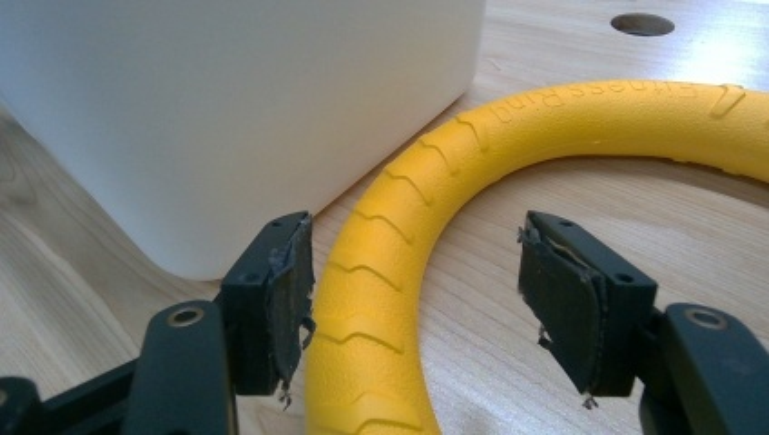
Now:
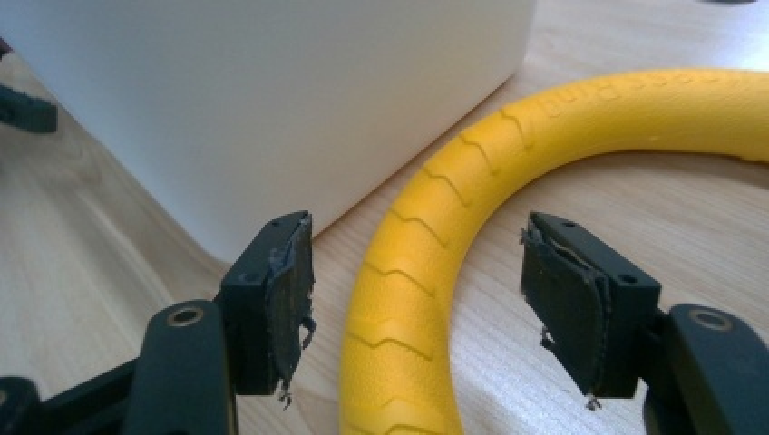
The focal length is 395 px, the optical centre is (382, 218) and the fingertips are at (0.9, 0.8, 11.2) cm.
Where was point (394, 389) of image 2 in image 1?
[364, 384]
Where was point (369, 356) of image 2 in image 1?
[336, 353]
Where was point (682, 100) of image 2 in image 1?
[618, 106]
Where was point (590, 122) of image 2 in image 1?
[539, 127]
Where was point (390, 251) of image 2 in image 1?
[355, 248]
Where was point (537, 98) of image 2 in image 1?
[489, 106]
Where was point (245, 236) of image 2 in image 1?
[206, 249]
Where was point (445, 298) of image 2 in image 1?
[412, 293]
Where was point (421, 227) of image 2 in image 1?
[385, 224]
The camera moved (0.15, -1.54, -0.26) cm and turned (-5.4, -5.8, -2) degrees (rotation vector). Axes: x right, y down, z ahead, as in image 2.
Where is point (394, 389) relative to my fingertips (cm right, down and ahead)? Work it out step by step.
In image 1: (364, 384)
Lens distortion: small
Corrected for the turn = (364, 384) rotated by (5.4, 5.8, 2) degrees = (399, 342)
Parallax in y = 342 - 389 = -47 px
Pixels from centre = 342 - 218 = 124 px
Depth = (focal length * move down - pixels from centre * move ahead) / parallax = (395 * (-1.54) - 124 * (-0.26)) / (-47) = (-608.3 - (-32.24)) / (-47) = -576.06 / (-47) = 12.3 cm
Right of the camera = (x - centre x) * depth / focal length = (394 - 382) * 12.3 / 395 = 0.4 cm
Down from the camera = (y - centre y) * depth / focal length = (389 - 218) * 12.3 / 395 = 5.3 cm
Offset = (right, down, depth) - fingertips = (0.4, 5.3, 12.3) - (0.9, 0.8, 11.2) = (-0.5, 4.5, 1.1) cm
Between the fingers? no
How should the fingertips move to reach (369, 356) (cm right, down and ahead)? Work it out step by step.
In image 1: (336, 353)
Lens distortion: small
Corrected for the turn = (336, 353) rotated by (5.4, 5.8, 2) degrees = (373, 311)
Parallax in y = 311 - 356 = -45 px
Pixels from centre = 311 - 218 = 93 px
Depth = (focal length * move down - pixels from centre * move ahead) / parallax = (395 * (-1.54) - 93 * (-0.26)) / (-45) = (-608.3 - (-24.18)) / (-45) = -584.12 / (-45) = 13.0 cm
Right of the camera = (x - centre x) * depth / focal length = (369 - 382) * 13.0 / 395 = -0.4 cm
Down from the camera = (y - centre y) * depth / focal length = (356 - 218) * 13.0 / 395 = 4.5 cm
Offset = (right, down, depth) - fingertips = (-0.4, 4.5, 13.0) - (0.9, 0.8, 11.2) = (-1.3, 3.7, 1.8) cm
Between the fingers? no
